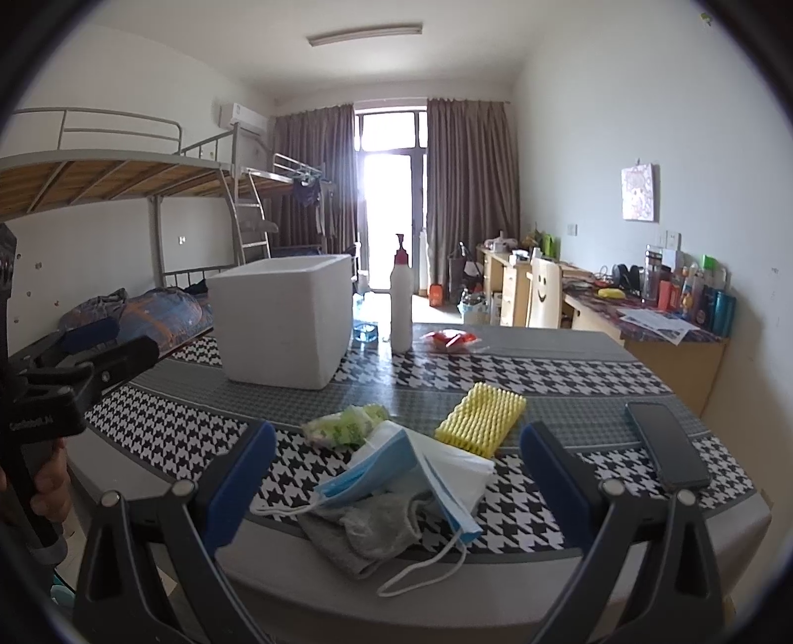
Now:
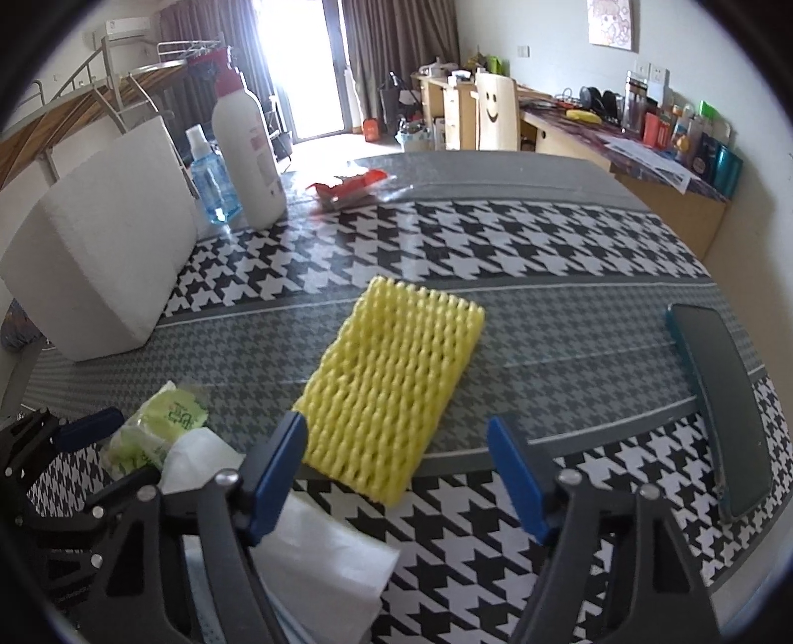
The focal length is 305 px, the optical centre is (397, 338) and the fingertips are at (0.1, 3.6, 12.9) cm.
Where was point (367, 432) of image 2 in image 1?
[477, 435]
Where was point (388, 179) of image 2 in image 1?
[476, 340]
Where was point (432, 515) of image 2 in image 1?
[504, 466]
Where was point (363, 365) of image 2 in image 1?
[474, 412]
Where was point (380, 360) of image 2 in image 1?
[481, 411]
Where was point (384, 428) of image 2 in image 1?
[485, 430]
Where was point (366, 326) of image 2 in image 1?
[475, 399]
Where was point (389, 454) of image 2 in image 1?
[487, 443]
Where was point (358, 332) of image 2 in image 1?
[472, 401]
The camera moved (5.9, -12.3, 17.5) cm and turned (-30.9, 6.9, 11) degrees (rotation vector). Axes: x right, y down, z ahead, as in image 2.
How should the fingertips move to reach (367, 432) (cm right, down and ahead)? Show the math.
Same point in image 1: (477, 435)
Lens distortion: small
With the camera's turn undone = (477, 435) rotated by (30.9, -6.9, -11) degrees = (438, 254)
Parallax in y = 254 - 432 = -178 px
Pixels from centre = 254 - 338 = -84 px
Depth = (focal length * move down - pixels from centre * move ahead) / parallax = (305 * (-12.3) - (-84) * 17.5) / (-178) = (-3751.5 - (-1470)) / (-178) = -2281.5 / (-178) = 12.8 cm
Right of the camera ~ -1.3 cm
Down from the camera ~ 4.1 cm
Offset = (right, down, depth) - fingertips = (-1.3, 4.1, 12.8) - (0.1, 3.6, 12.9) = (-1.4, 0.5, -0.1) cm
If I closed now, would that point be between the fingertips? yes
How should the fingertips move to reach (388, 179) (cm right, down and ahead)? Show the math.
Same point in image 1: (476, 340)
Lens distortion: too large to triangulate
Depth ~ 28.8 cm
Right of the camera ~ -0.9 cm
Down from the camera ~ -16.7 cm
Offset = (right, down, depth) - fingertips = (-0.9, -16.7, 28.8) - (0.1, 3.6, 12.9) = (-1.0, -20.3, 15.9) cm
If I closed now, would that point be between the fingertips? no
